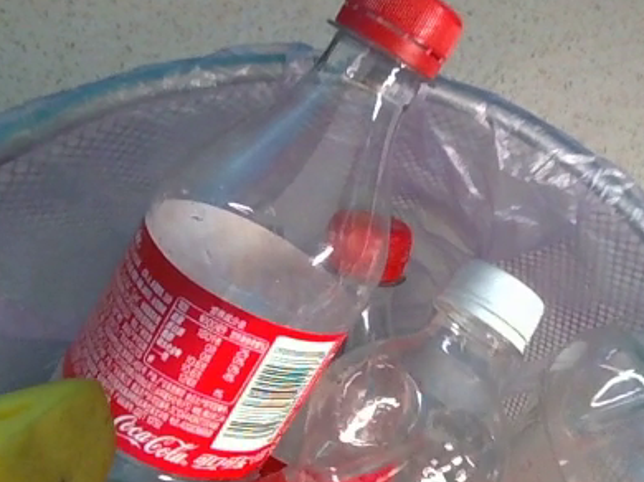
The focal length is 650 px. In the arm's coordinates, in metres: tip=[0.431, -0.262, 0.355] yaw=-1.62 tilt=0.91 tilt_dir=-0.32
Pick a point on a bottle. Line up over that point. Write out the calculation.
Bottle: at (248, 273)
Spot straight below the gripper: (303, 430)
Error right in the picture: about -0.021 m
Error up in the picture: about 0.034 m
Picture right, in the arm's axes = (cos(yaw), sin(yaw)) = (cos(-1.62), sin(-1.62)) = (-0.049, -0.999)
Picture up, in the arm's axes = (-sin(yaw), cos(yaw)) = (0.999, -0.049)
Move = error right * picture right + error up * picture up = -0.021 * (-0.049, -0.999) + 0.034 * (0.999, -0.049) = (0.035, 0.019) m
New position = tip + move = (0.431, -0.262) + (0.035, 0.019) = (0.466, -0.243) m
Distance to move = sqrt(0.035^2 + 0.019^2) = 0.040 m
Already lined up (within 0.02 m)? 0.040 >= 0.02, so no
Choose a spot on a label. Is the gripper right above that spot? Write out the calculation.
Label: at (205, 380)
Spot straight below the gripper: (303, 430)
Error right in the picture: about -0.027 m
Error up in the picture: about 0.010 m
Picture right, in the arm's axes = (cos(yaw), sin(yaw)) = (cos(-1.62), sin(-1.62)) = (-0.049, -0.999)
Picture up, in the arm's axes = (-sin(yaw), cos(yaw)) = (0.999, -0.049)
Move = error right * picture right + error up * picture up = -0.027 * (-0.049, -0.999) + 0.010 * (0.999, -0.049) = (0.011, 0.026) m
New position = tip + move = (0.431, -0.262) + (0.011, 0.026) = (0.442, -0.236) m
Distance to move = sqrt(0.011^2 + 0.026^2) = 0.028 m
Lined up (within 0.02 m)? 0.028 >= 0.02, so no
